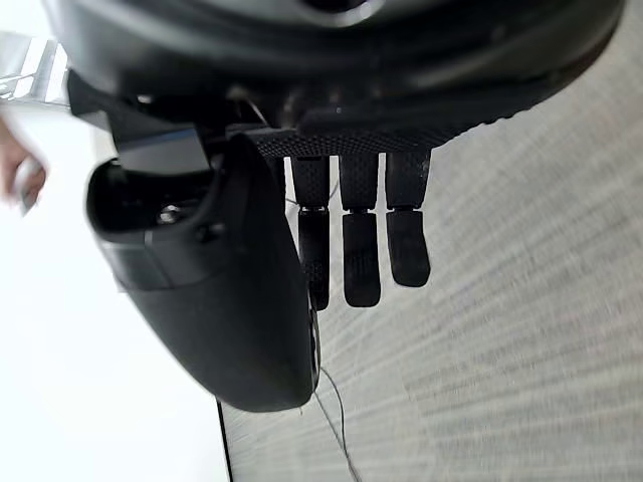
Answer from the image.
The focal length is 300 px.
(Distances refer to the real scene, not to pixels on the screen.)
> Please give distance of the spot at (245, 337) from the spot at (587, 199). Tell me briefly.
Just about 0.645 m.
> What is the Euclidean distance between the spot at (450, 97) and the spot at (257, 337)? Tell me briefly.
Looks like 0.060 m.
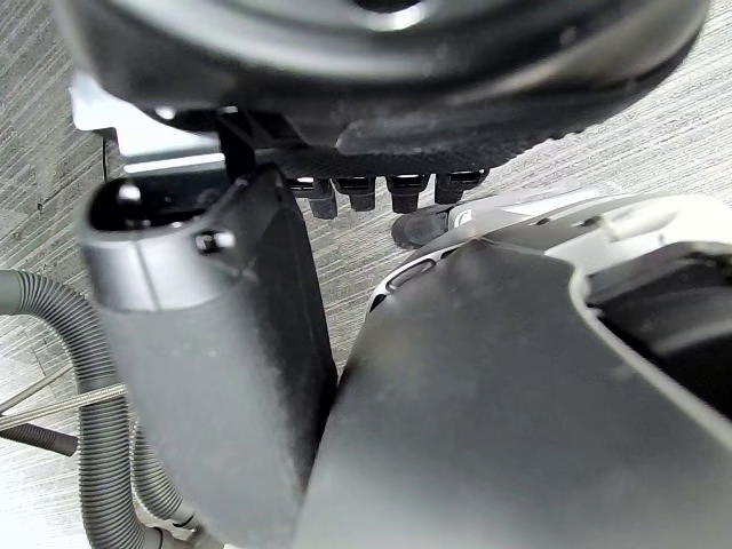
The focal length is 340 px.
> Please give distance of the spot at (482, 364) from the spot at (363, 259). Tell me briefly.
Just about 0.617 m.
> What is the Euclidean distance between the spot at (227, 228) and the spot at (192, 200)? Tell me briefly.
Looks like 0.011 m.
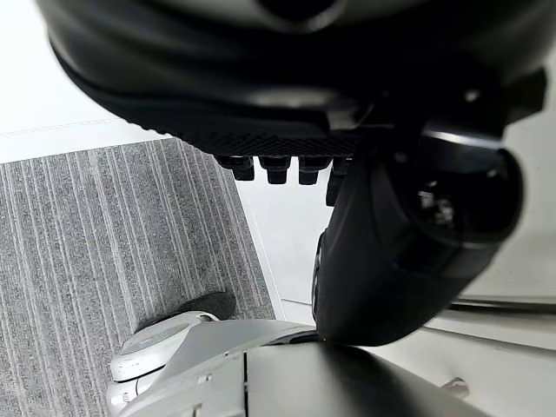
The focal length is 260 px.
> Please give distance of the spot at (7, 297) from the spot at (89, 142). Tell me briefly.
Just about 0.337 m.
> What is the Euclidean distance between the spot at (494, 298) and the spot at (95, 267)? Tell me briefly.
Looks like 0.643 m.
